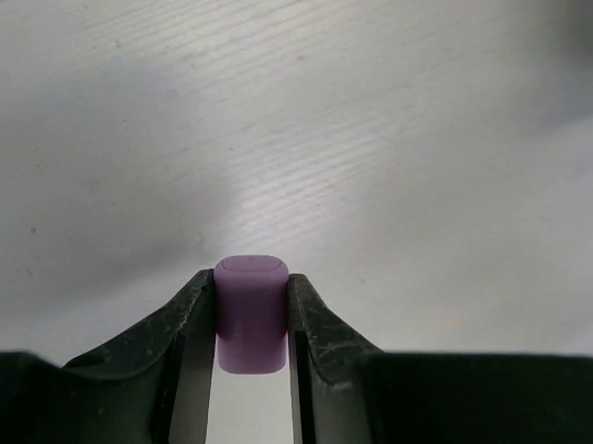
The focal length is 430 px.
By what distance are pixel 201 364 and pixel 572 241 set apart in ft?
0.798

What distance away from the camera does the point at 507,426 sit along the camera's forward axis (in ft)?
0.102

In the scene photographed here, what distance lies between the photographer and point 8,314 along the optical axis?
0.175 meters

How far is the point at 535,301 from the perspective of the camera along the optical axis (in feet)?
0.876

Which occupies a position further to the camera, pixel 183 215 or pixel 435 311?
pixel 435 311

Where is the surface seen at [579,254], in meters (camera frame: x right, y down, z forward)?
(0.168, 0.020, 0.266)

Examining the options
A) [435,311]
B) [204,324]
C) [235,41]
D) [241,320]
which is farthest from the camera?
[435,311]

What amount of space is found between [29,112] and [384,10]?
5.88 inches

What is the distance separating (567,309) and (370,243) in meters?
0.151

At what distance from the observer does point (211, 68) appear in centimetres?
17.2

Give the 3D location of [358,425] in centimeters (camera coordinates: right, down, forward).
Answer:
(0.6, 2.1, 4.4)

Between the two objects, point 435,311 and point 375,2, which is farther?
point 435,311

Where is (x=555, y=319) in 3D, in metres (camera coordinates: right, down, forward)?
(0.162, 0.061, 0.277)

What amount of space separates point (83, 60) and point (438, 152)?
162mm

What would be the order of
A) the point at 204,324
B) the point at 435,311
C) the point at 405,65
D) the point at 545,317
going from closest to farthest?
the point at 204,324 < the point at 405,65 < the point at 435,311 < the point at 545,317

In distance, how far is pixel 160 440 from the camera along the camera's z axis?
65 millimetres

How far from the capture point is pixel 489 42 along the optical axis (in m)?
0.207

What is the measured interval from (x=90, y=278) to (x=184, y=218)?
4.8 cm

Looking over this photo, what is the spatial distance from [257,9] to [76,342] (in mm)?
163

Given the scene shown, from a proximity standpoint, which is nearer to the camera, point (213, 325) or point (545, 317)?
point (213, 325)

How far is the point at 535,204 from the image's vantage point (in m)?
0.244

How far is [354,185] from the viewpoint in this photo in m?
0.207

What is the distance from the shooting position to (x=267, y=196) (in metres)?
0.196
